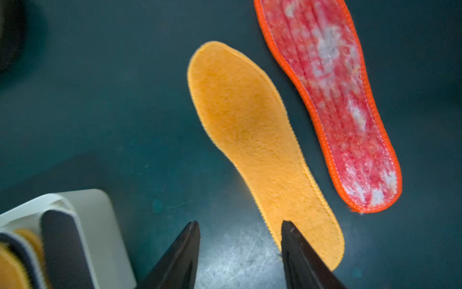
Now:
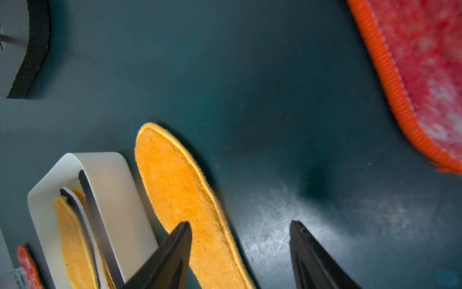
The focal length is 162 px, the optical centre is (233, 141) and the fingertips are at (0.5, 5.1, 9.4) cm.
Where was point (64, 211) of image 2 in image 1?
[3, 262]
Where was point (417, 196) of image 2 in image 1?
[341, 225]
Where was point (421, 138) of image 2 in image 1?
[343, 193]
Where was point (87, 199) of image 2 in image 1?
[44, 244]
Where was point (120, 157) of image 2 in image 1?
[104, 196]
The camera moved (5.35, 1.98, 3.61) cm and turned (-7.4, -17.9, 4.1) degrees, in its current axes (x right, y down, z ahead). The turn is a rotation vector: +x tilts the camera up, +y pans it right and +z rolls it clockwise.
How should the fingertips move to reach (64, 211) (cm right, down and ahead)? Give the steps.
Same point in image 1: (3, 262)
Lens distortion: small, but non-square pixels can throw off triangulation
Depth by eye ≈ 21.0 cm
Right of the camera ≈ -22.0 cm
Down from the camera ≈ 8.4 cm
From the fingertips = (right, down, depth) - fingertips = (-22.0, 8.4, 21.0) - (0.5, 5.1, 9.4) = (-22.5, 3.3, 11.6) cm
Is that point where the fingertips would close? no
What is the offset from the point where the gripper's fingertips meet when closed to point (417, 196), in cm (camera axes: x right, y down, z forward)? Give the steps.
Same point in image 1: (341, 225)
Lens distortion: small
Corrected for the turn = (341, 225) rotated by (7.4, 17.9, -4.1) degrees = (433, 211)
Disparity in x = 433 - 417 = 16 px
Pixels from centre = 433 - 233 = 200 px
Depth = (focal length * move right - pixels from centre * move ahead) / disparity = (162 * 5.35 - 200 * 3.61) / 16 = (866.7 - 722) / 16 = 144.7 / 16 = 9.0 cm
Right of the camera ≈ 10.2 cm
Down from the camera ≈ 2.9 cm
From the fingertips = (right, down, depth) - fingertips = (10.2, 2.9, 9.0) - (0.5, 5.1, 9.4) = (9.7, -2.2, -0.4) cm
Is that point where the fingertips would close? no
